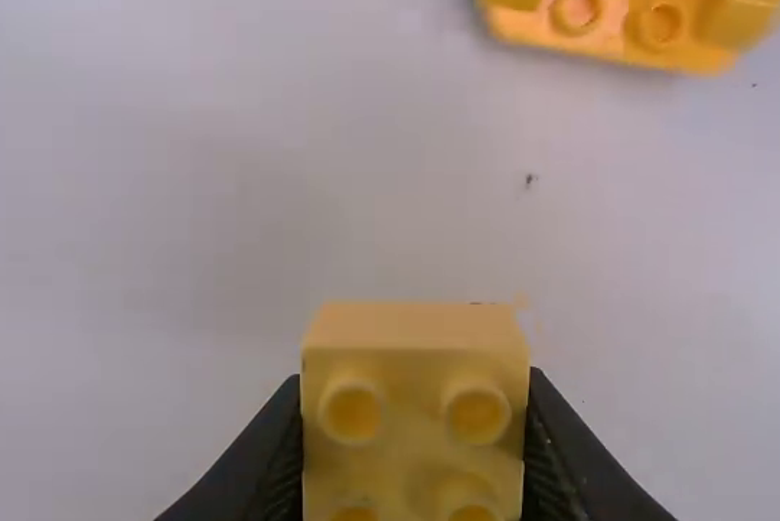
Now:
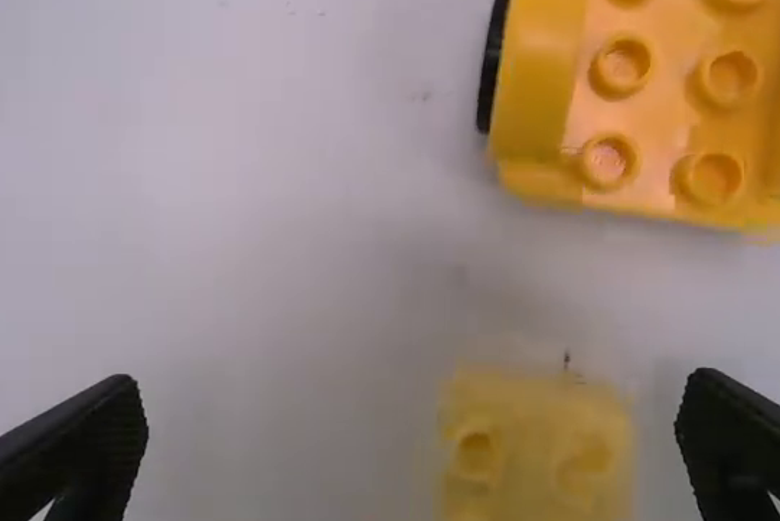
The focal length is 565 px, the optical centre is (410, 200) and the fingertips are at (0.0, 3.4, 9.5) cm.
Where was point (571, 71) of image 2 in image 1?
out of view
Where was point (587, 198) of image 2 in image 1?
[559, 42]
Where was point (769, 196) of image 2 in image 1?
[701, 43]
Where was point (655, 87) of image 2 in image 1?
out of view
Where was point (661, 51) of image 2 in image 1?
out of view
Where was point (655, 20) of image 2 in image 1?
out of view
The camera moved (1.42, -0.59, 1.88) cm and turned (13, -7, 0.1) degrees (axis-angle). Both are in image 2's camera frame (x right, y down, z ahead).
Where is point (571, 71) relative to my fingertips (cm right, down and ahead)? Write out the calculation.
In image 1: out of view, so can't triangulate
Estimated depth: about 8.4 cm
Right of the camera = (x - centre x) * depth / focal length = (571 - 410) * 8.4 / 565 = 2.4 cm
Down from the camera = (y - centre y) * depth / focal length = (71 - 200) * 8.4 / 565 = -1.9 cm
Offset = (right, down, depth) - fingertips = (2.4, -1.9, 8.4) - (0.0, 3.4, 9.5) = (2.4, -5.3, -1.1) cm
If I closed now, would that point be between the fingertips? no
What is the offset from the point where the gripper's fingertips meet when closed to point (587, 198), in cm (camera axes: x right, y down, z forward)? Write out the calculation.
In image 1: (559, 42)
Lens distortion: small
Without the rotation = (559, 42) rotated by (-13, 7, -0.1) degrees = (629, 170)
Shift in x = 629 - 587 = 42 px
Pixels from centre = 629 - 410 = 219 px
Depth = (focal length * move right - pixels from centre * move ahead) / shift = (565 * 1.42 - 219 * 1.88) / 42 = (802.3 - 411.72) / 42 = 390.58 / 42 = 9.3 cm
Right of the camera = (x - centre x) * depth / focal length = (587 - 410) * 9.3 / 565 = 2.9 cm
Down from the camera = (y - centre y) * depth / focal length = (198 - 200) * 9.3 / 565 = 0.0 cm
Offset = (right, down, depth) - fingertips = (2.9, 0.0, 9.3) - (0.0, 3.4, 9.5) = (2.9, -3.4, -0.2) cm
If I closed now, would that point be between the fingertips? no
